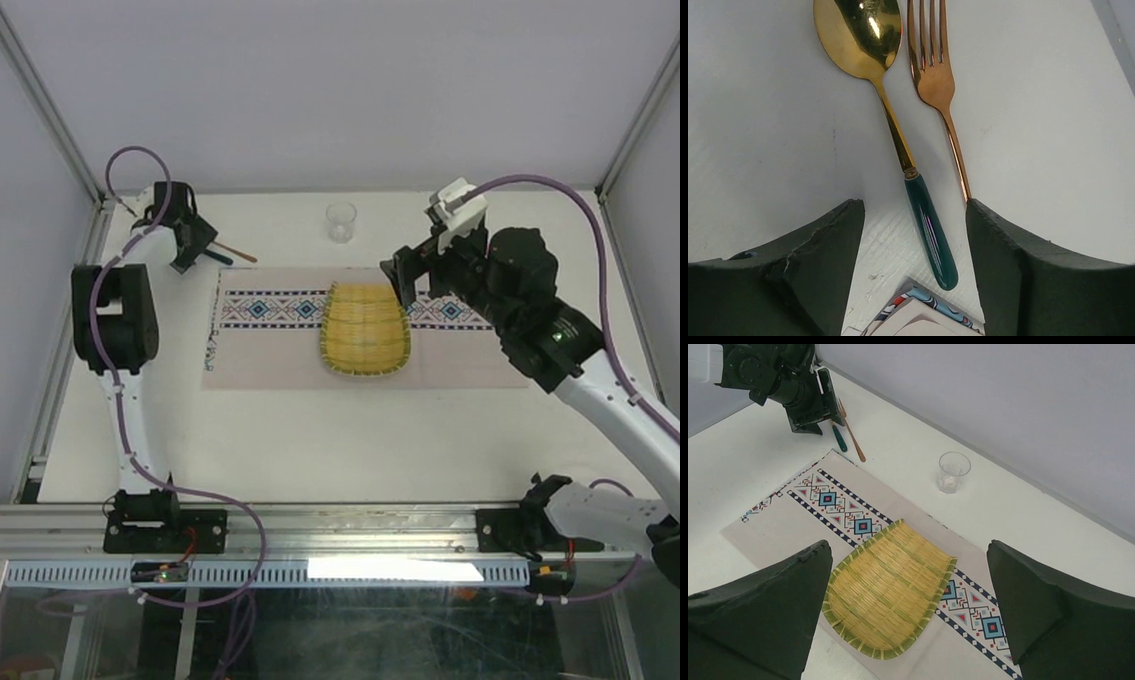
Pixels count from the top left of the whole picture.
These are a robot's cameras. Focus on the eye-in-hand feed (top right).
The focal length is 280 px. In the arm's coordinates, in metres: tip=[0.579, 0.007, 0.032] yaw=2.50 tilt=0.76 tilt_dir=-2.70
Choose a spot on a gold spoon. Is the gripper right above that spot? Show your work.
Gold spoon: at (898, 133)
Where the gripper would land: (906, 199)
Gap right in the image ≈ -0.004 m
Gap up in the image ≈ 0.037 m
Image right, in the arm's axes = (cos(yaw), sin(yaw)) = (cos(2.50), sin(2.50)) = (-0.801, 0.598)
Image up, in the arm's axes = (-sin(yaw), cos(yaw)) = (-0.598, -0.801)
Move = gap right × image right + gap up × image up = -0.004 × (-0.801, 0.598) + 0.037 × (-0.598, -0.801) = (-0.019, -0.032) m
Goal = tip + move = (0.579, 0.007) + (-0.019, -0.032) = (0.560, -0.025) m
Distance to move = √((-0.019)² + (-0.032)²) = 0.037 m
Lined up (within 0.02 m)? 0.037 ≥ 0.02, so no
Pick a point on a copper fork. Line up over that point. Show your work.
Copper fork: at (936, 81)
Where the gripper would land: (906, 199)
Gap right in the image ≈ 0.018 m
Gap up in the image ≈ 0.066 m
Image right, in the arm's axes = (cos(yaw), sin(yaw)) = (cos(2.50), sin(2.50)) = (-0.801, 0.598)
Image up, in the arm's axes = (-sin(yaw), cos(yaw)) = (-0.598, -0.801)
Move = gap right × image right + gap up × image up = 0.018 × (-0.801, 0.598) + 0.066 × (-0.598, -0.801) = (-0.054, -0.042) m
Goal = tip + move = (0.579, 0.007) + (-0.054, -0.042) = (0.525, -0.035) m
Distance to move = √((-0.054)² + (-0.042)²) = 0.068 m
Already lined up (within 0.02 m)? 0.068 ≥ 0.02, so no
